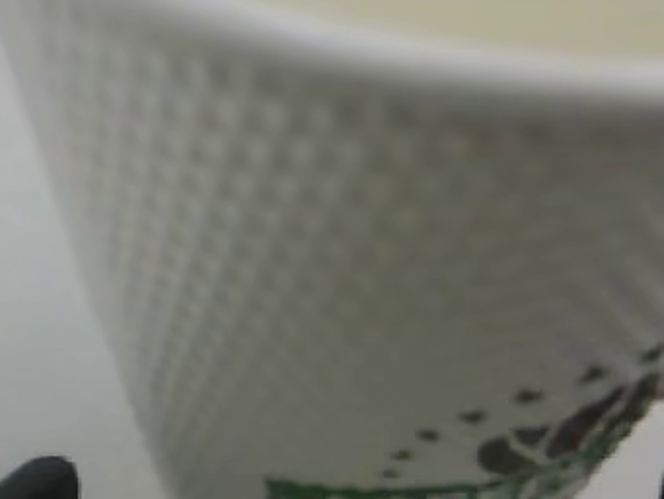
[request] Estimate depth: the point at <0, 149>. Give it in mm.
[reply] 227
[request] For this image, determine the depth of the paper cup @ <392, 287>. Give it in mm.
[reply] 67
[request] Find the real distance, not the image one, between the paper cup @ <392, 287> and the point at <505, 240>. Give it in mm.
[reply] 9
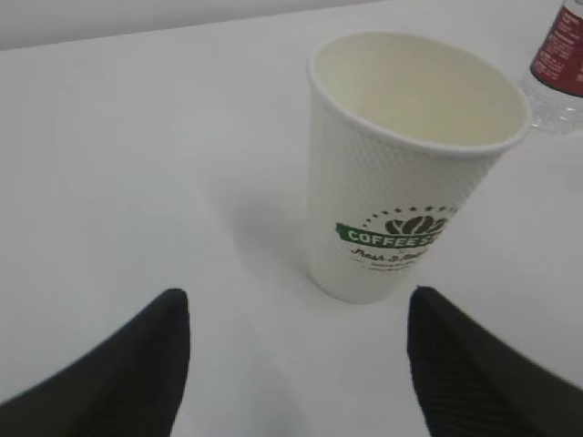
[request] Estimate depth: the cup @ <410, 174>. Give it in mm.
[reply] 157
[request] For this image, determine the depth of the point at <393, 119>. Give it in mm.
[reply] 236
[request] Find the real distance, not the image one, between the cup @ <410, 174> and the point at <581, 327>. Give it in mm.
[reply] 164
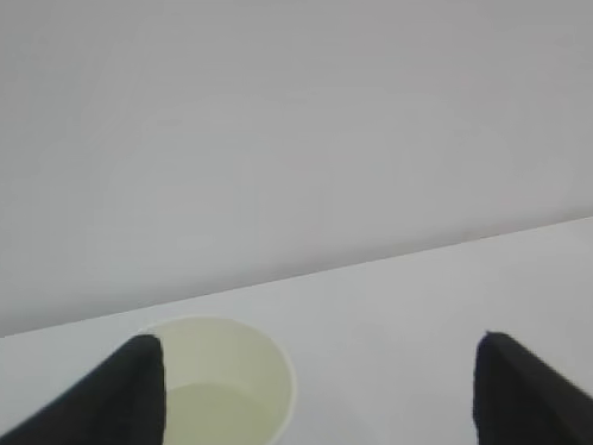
[request] Estimate depth: the cup @ <232, 374>. Give it in mm.
[reply] 279
[request] For this image, determine the depth of the point at <377, 215>. Give it in mm.
[reply] 539
[request] Find the real distance, not the image one, between the point at <516, 181> and the cup @ <232, 374>. Give it in mm.
[reply] 417
